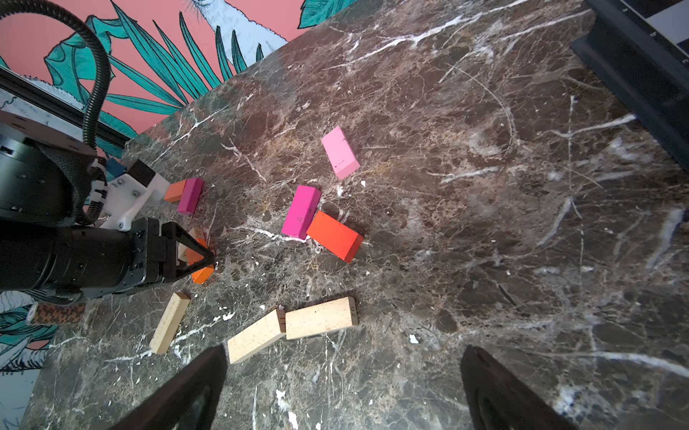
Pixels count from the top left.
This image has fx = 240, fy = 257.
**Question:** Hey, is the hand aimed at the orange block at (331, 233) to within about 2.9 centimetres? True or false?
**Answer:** False

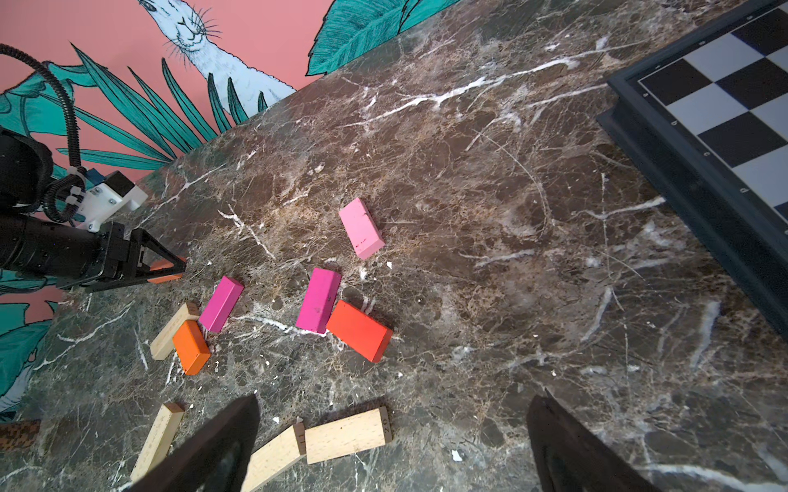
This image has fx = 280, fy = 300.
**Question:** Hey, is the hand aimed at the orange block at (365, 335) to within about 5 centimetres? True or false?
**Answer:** False

